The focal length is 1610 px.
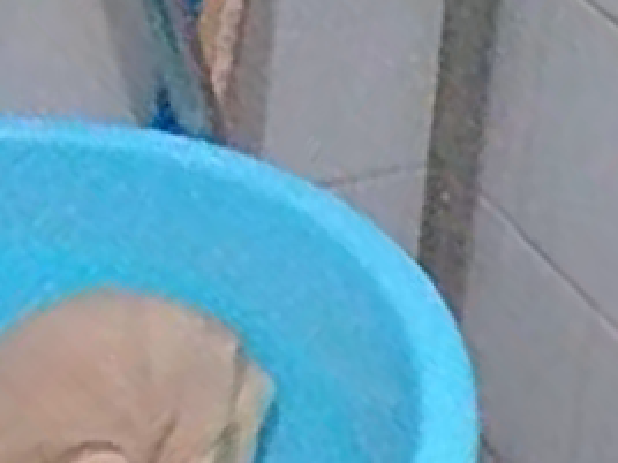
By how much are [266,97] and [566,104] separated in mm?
159

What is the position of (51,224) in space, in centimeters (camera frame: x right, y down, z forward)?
(-10.5, -0.3, 67.7)

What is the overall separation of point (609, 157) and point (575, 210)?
48 mm

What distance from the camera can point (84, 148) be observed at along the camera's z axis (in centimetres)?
67.4

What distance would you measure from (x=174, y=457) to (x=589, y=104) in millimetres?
283

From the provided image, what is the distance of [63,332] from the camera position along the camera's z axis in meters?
0.643

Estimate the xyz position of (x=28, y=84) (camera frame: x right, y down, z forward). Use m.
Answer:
(-0.133, -0.071, 0.786)

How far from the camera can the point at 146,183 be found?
0.679 metres

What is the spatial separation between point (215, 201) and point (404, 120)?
0.245 metres

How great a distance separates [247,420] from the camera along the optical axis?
0.631 m

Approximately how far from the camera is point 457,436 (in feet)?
1.756

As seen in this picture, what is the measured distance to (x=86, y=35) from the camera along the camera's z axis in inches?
30.77

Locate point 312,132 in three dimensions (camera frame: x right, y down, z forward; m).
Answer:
(0.002, -0.053, 0.873)

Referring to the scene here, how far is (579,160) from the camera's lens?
78.6cm

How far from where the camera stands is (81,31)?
779 mm

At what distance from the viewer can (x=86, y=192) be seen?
67.9 cm
